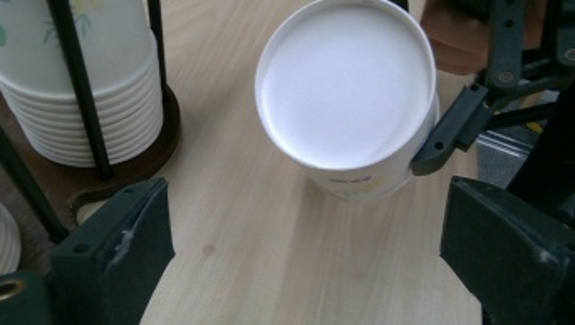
**Question:** Guess how far pixel <20, 233> is from the lens.
**Answer:** 16.0 centimetres

**Question:** what depth is pixel <52, 245> at
**Answer:** 16.0 centimetres

**Question:** Could you check which is nearer to the camera, pixel <148, 79> or pixel <265, 76>?
**Answer:** Pixel <265, 76>

